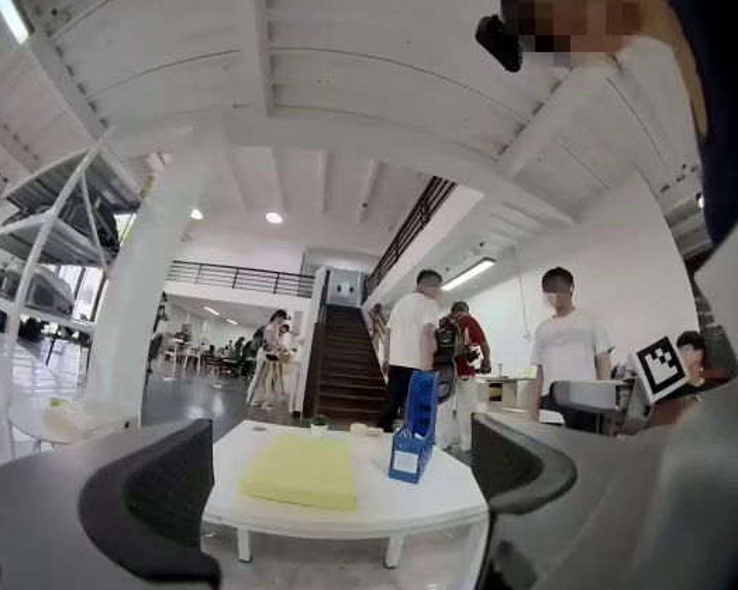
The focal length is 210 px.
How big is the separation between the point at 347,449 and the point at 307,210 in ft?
27.546

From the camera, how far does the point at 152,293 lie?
86.4 centimetres

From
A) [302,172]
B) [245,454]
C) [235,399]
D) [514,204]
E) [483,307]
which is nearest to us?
[245,454]

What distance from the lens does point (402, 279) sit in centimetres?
389.7

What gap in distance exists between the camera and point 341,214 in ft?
26.380

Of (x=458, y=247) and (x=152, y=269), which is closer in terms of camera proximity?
(x=152, y=269)

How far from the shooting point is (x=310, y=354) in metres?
2.676

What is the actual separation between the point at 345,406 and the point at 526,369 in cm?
253.8

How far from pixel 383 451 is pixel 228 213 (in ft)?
29.460

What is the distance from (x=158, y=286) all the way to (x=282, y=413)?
2.291 metres

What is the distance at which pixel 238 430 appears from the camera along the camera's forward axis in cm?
62.4

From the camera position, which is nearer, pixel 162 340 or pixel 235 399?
pixel 162 340

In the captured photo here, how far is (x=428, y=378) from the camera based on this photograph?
0.742 m

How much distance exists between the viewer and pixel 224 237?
668.6 centimetres

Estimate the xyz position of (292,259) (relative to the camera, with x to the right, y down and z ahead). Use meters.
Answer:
(-2.757, -1.311, 7.368)

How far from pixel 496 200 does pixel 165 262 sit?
8.874ft

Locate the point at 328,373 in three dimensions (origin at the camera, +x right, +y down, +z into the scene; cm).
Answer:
(-68.3, 136.7, 346.6)

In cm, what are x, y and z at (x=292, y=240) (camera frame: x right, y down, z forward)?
(-280.5, -207.6, 747.8)

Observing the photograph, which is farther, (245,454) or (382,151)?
(382,151)

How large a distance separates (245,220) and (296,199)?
6.802ft

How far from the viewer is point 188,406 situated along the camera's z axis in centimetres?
191.9

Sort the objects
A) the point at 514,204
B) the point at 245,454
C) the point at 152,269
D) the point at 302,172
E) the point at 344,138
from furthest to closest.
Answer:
the point at 302,172
the point at 514,204
the point at 344,138
the point at 152,269
the point at 245,454

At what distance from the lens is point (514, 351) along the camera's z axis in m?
2.622
